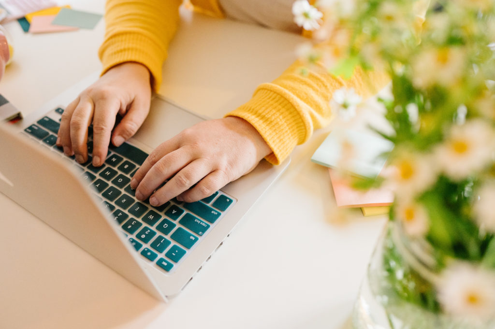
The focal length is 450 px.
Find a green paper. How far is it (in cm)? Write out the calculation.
Position in the image: (77, 19)
Edge pixels: (55, 17), (99, 20)
Size in the image = sqrt((99 - 55)^2 + (20 - 17)^2) = 44 px
Actual size ≈ 8.0 cm
Distance = focal length * actual size / size in the image = 450 * 8.0 / 44 = 81.8 cm
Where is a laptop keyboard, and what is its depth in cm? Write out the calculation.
Position in the image: (134, 214)
Edge pixels: (36, 122), (198, 243)
Size in the image = sqrt((198 - 36)^2 + (243 - 122)^2) = 202 px
Actual size ≈ 22.3 cm
Distance = focal length * actual size / size in the image = 450 * 22.3 / 202 = 49.7 cm
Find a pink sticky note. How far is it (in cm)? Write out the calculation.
Position in the image: (356, 194)
Edge pixels: (331, 185), (391, 203)
Size in the image = sqrt((391 - 331)^2 + (203 - 185)^2) = 63 px
Actual size ≈ 6.9 cm
Distance = focal length * actual size / size in the image = 450 * 6.9 / 63 = 49.3 cm
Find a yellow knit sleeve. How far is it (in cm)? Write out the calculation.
Position in the image: (300, 105)
Edge pixels: (225, 116), (383, 73)
Size in the image = sqrt((383 - 225)^2 + (116 - 73)^2) = 164 px
Actual size ≈ 20.3 cm
Distance = focal length * actual size / size in the image = 450 * 20.3 / 164 = 55.7 cm
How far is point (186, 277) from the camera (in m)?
0.447
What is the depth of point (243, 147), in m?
0.529
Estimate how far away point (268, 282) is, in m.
0.454
